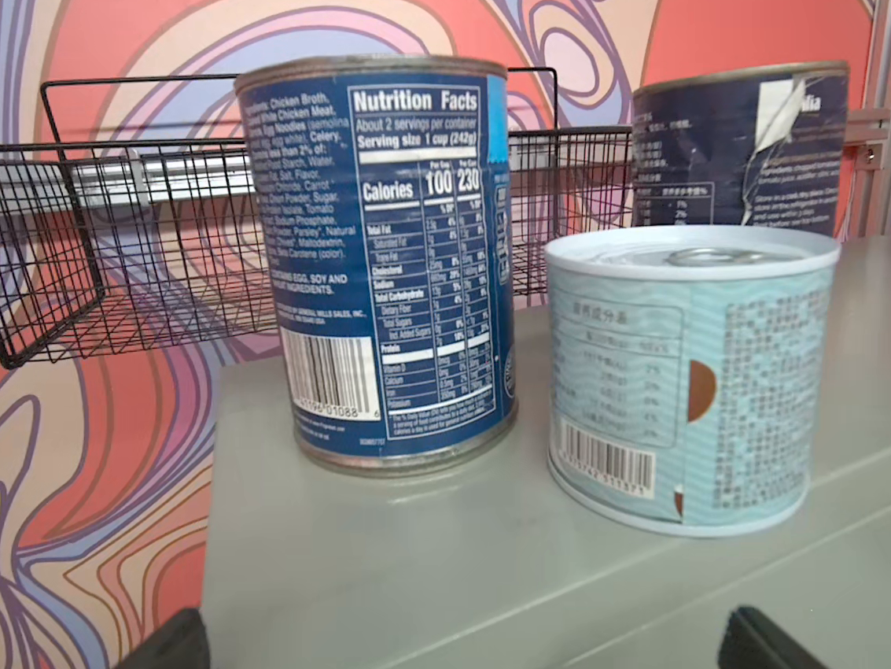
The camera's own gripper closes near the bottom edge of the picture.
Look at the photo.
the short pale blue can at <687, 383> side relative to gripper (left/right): Right.
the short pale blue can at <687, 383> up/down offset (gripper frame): Up: 0.023m.
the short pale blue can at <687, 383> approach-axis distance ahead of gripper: 0.045m.
